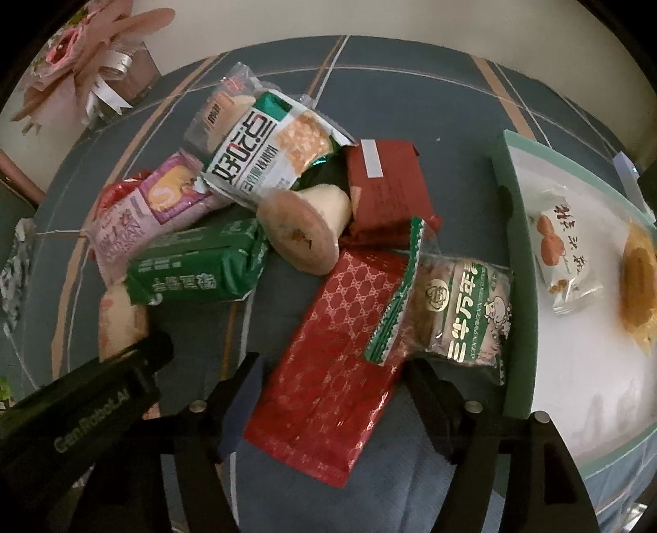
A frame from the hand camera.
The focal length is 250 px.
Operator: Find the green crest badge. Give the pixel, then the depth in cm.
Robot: Green crest badge not found.
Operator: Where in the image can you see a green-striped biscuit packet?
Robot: (464, 311)
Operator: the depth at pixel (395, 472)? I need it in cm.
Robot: ~8.2 cm.
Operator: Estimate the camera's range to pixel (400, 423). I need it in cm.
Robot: ~9.1 cm.
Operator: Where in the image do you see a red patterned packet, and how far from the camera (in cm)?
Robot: (341, 360), 9.2 cm
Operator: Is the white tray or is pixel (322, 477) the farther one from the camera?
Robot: The white tray.
